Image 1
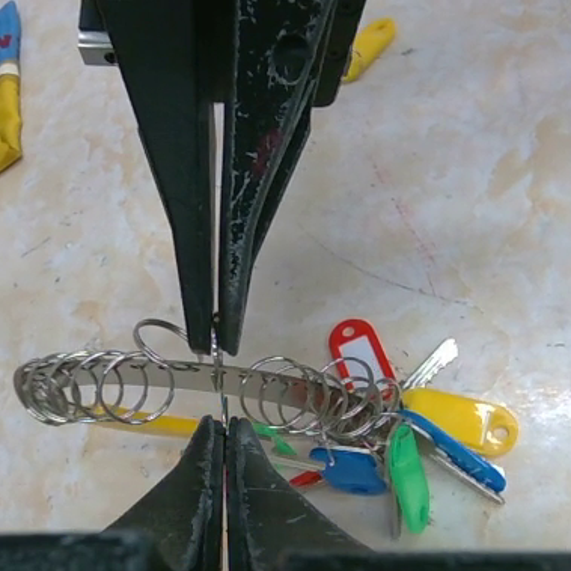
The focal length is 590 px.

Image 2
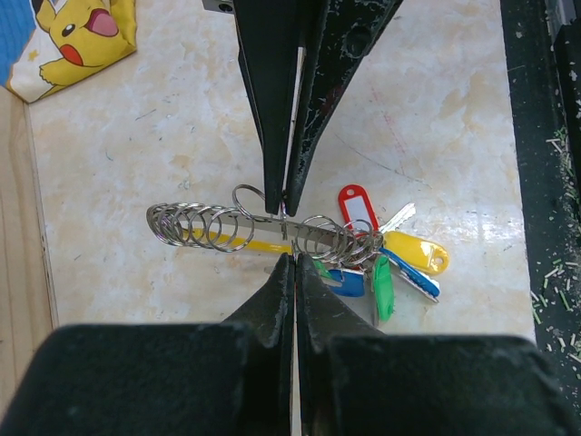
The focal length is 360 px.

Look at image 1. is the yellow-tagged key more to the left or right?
right

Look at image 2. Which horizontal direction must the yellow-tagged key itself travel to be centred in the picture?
left

